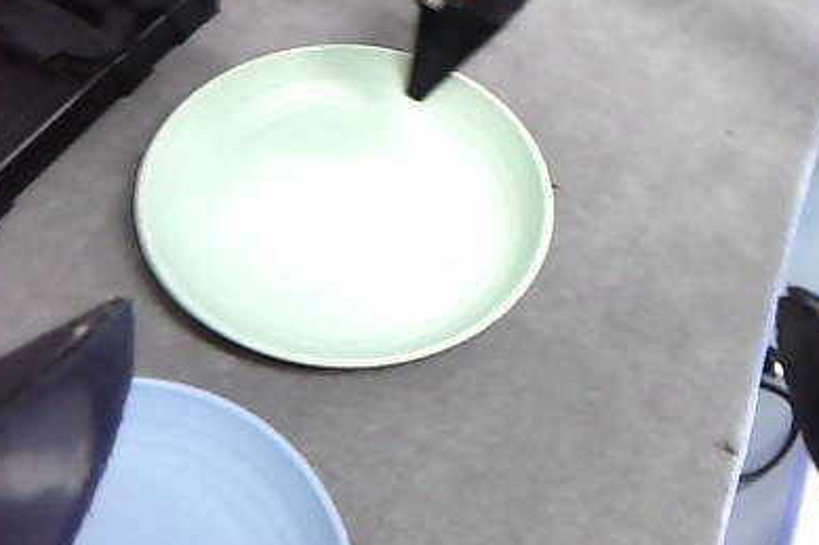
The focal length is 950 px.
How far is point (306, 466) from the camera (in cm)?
36.8
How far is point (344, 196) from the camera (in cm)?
49.6
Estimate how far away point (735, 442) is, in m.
0.429
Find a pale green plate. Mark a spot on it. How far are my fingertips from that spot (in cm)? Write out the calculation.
Where the fingertips would meet: pixel (457, 324), depth ≈ 13.3 cm
Pale green plate: pixel (337, 219), depth ≈ 48.4 cm
Ahead = object depth - fingertip depth = 48.4 - 13.3 = 35.1 cm
Right of the fingertips ≈ -6.1 cm
Down from the fingertips ≈ 1.8 cm
Distance = sqrt(ahead^2 + right^2 + down^2) = sqrt(35.1^2 + (-6.1)^2 + 1.8^2) = 35.7 cm
